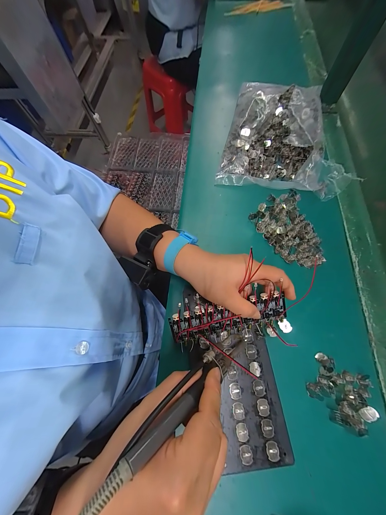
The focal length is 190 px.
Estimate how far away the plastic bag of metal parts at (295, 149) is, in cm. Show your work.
Endpoints: (215, 179), (361, 179)
Physical size ~ 29.8 cm
Size in pixels = 361 - 215 = 146 px
Depth = focal length * physical size / size in pixels = 190 * 29.8 / 146 = 38.8 cm
